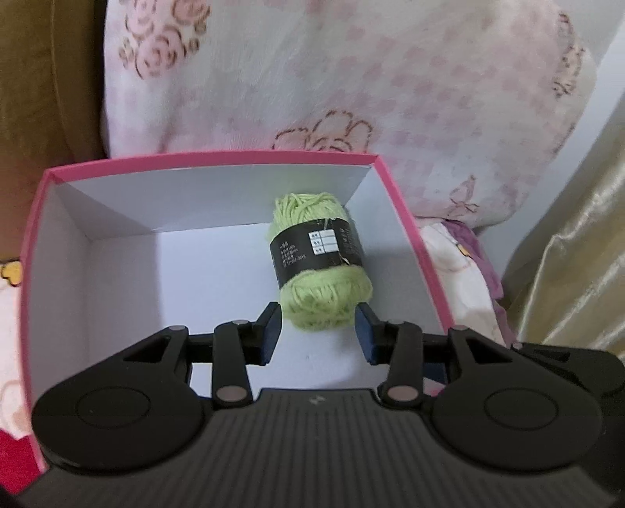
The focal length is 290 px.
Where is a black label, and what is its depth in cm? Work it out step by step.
Position in the image: (320, 244)
Edge pixels: (273, 260), (353, 238)
Apparent size = √((353 − 273)² + (260 − 238)²) = 83 px
Real size ≈ 7.0 cm
Depth = focal length × real size / apparent size = 290 × 7.0 / 83 = 24.5 cm
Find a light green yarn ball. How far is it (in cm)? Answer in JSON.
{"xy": [317, 299], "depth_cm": 21.8}
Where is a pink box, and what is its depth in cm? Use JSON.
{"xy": [140, 245], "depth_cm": 24.6}
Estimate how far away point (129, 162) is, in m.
0.17
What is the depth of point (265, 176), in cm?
23.2
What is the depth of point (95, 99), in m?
0.17
